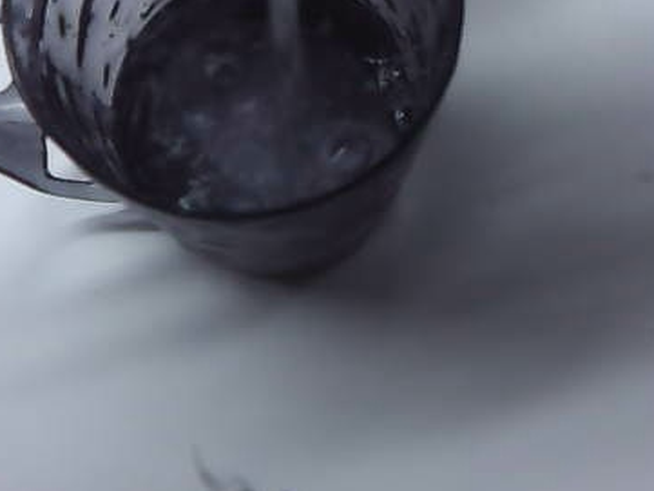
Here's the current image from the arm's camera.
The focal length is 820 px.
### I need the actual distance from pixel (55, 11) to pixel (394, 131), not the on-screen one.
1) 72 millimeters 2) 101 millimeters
2

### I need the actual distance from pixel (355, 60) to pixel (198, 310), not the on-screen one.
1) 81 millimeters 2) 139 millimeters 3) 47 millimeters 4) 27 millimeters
1

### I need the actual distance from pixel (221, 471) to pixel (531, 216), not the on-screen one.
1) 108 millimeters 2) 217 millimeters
1

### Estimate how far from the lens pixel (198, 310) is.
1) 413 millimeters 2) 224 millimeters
2

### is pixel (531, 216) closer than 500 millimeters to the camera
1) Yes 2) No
1

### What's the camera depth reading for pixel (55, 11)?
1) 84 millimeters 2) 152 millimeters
2

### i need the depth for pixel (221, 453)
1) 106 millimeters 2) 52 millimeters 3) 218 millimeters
3

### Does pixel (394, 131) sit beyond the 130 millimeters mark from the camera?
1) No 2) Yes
2

